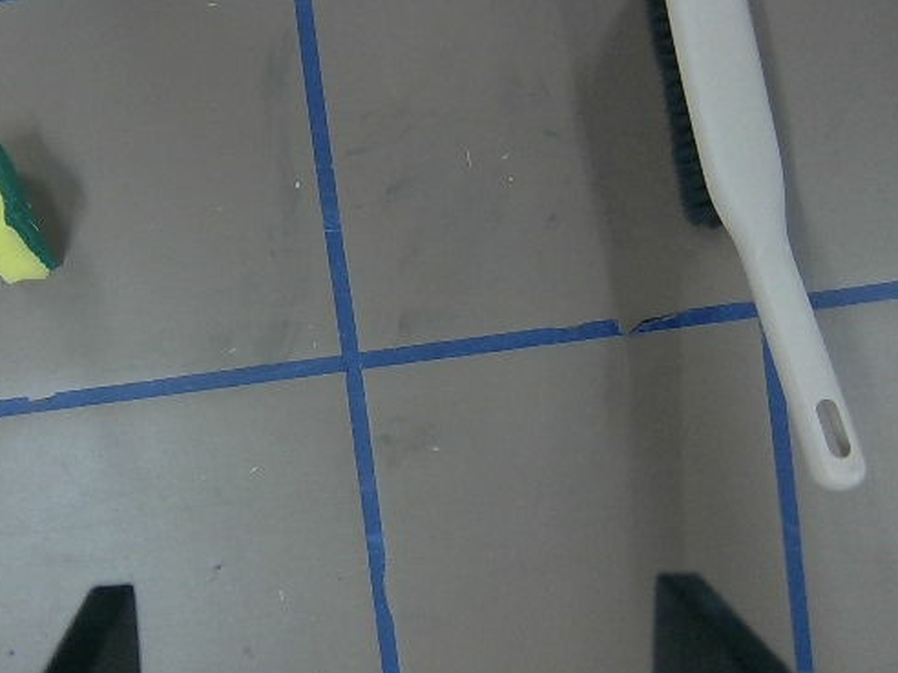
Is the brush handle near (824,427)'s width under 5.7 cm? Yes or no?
yes
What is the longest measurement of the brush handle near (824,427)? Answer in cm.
About 12 cm, I think.
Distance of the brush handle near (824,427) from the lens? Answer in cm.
Roughly 41 cm.
